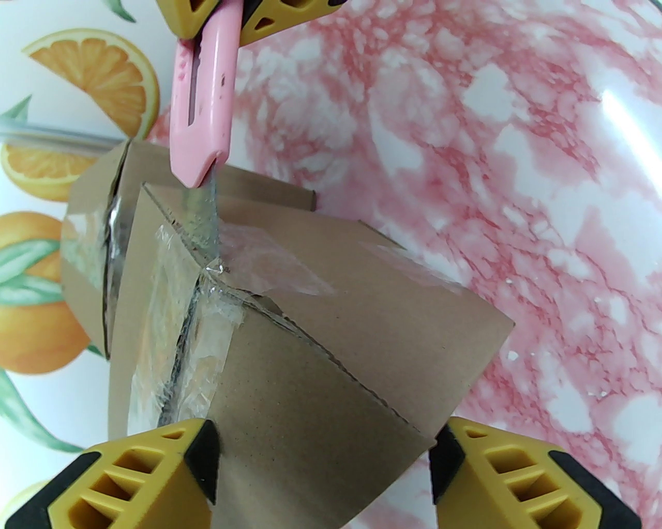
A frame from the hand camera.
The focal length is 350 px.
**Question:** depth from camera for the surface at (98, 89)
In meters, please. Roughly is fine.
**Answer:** Maybe 0.47 m.

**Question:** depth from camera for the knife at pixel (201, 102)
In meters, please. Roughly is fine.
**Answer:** Maybe 0.08 m.

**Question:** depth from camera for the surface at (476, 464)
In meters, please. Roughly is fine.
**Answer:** Maybe 0.06 m.

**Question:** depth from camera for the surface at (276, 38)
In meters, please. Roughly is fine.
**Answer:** Maybe 0.34 m.

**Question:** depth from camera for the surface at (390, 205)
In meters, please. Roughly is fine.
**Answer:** Maybe 0.25 m.

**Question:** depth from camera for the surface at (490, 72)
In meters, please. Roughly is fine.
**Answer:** Maybe 0.19 m.

